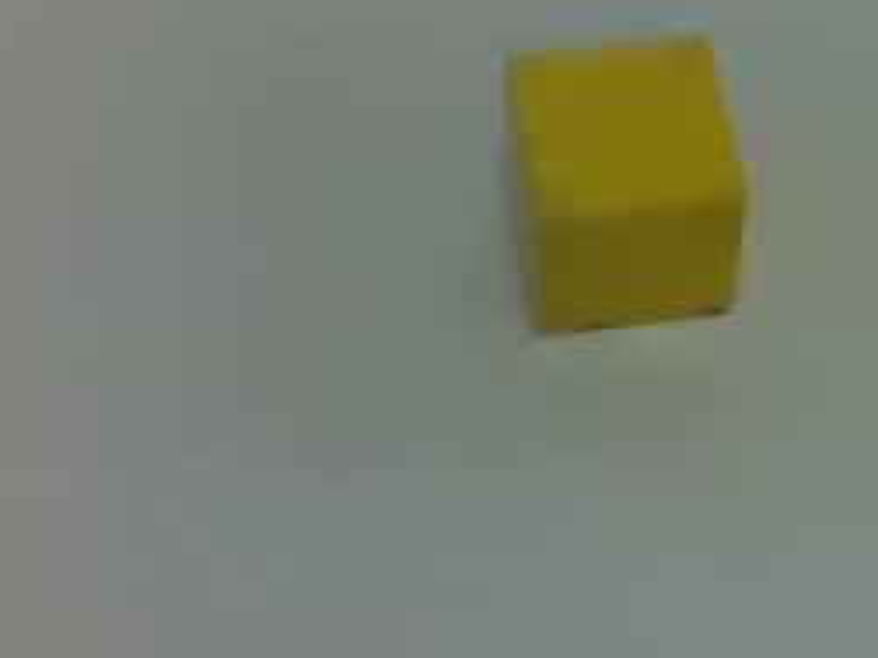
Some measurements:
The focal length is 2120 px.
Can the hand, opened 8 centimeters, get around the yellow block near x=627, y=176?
yes
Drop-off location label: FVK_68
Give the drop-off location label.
FVK_68
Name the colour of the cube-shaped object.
Yellow
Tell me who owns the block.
Can't tell from the photo.
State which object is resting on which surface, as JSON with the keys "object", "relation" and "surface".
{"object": "yellow block", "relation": "on", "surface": "plain greyish surface"}
